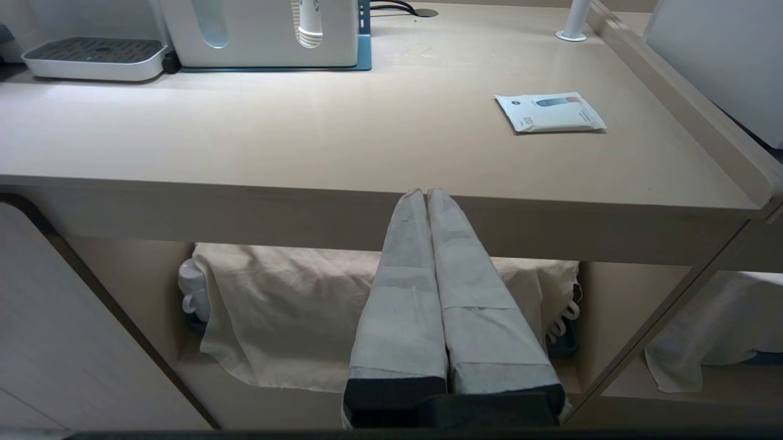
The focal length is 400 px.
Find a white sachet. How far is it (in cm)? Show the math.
Pixel: (561, 112)
Opposite edges: (506, 113), (594, 111)
Span in the image = √((594 - 506)² + (113 - 111)²) = 88 px
True span ≈ 11.9 cm
Distance from the camera = focal length × true span / span in the image = 400 × 11.9 / 88 = 54.1 cm
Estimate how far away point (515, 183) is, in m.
0.432
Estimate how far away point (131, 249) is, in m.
0.629
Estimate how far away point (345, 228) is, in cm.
45.7
